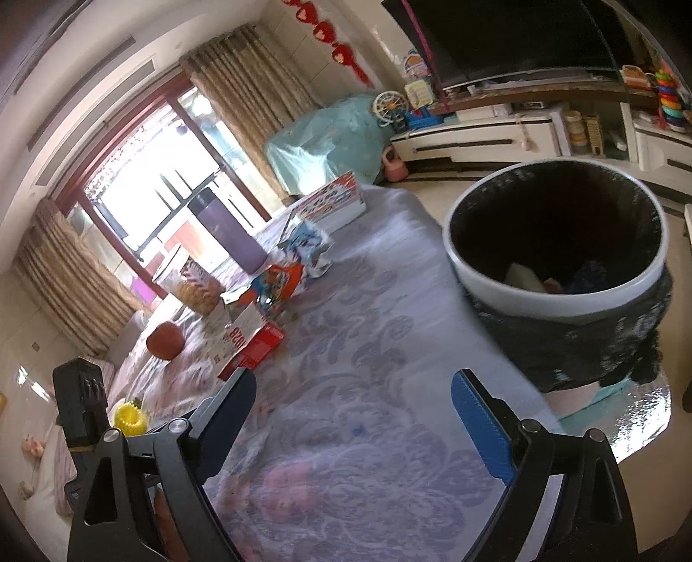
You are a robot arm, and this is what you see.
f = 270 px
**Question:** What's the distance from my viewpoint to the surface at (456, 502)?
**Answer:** 94 mm.

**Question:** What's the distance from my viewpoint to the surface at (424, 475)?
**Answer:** 113 mm.

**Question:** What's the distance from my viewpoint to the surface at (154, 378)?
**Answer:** 474 mm.

